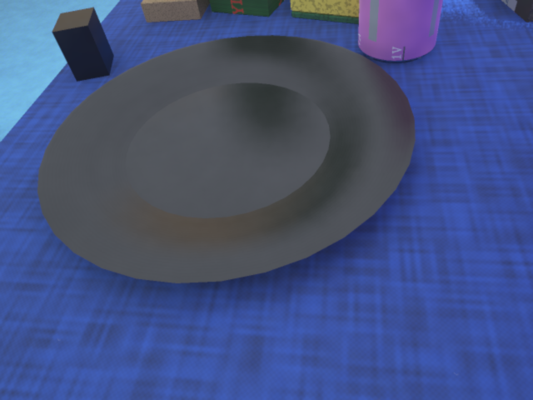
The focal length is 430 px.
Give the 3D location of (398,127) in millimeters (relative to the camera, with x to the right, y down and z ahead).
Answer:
(87, -48, 285)

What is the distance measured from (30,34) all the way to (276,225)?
9.073 feet

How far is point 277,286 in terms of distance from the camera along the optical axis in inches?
9.19

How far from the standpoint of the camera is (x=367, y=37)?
0.363 m

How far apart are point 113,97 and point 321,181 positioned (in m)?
0.197

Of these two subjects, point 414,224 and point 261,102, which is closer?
point 414,224

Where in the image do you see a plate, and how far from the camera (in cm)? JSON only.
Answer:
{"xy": [226, 158], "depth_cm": 30.4}

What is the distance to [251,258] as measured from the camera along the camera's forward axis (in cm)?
22.8

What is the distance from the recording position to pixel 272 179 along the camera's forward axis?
0.933ft

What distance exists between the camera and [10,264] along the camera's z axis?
268mm

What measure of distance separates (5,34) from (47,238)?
2.798 metres

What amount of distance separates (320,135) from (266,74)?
9.3 cm

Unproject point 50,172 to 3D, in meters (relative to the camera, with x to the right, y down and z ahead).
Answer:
(-0.149, -0.019, 0.298)

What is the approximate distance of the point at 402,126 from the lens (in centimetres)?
28.4

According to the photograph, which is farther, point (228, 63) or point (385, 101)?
point (228, 63)

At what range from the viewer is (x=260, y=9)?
456 millimetres

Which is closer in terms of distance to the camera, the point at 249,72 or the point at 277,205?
the point at 277,205

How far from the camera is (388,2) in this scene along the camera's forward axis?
329 mm
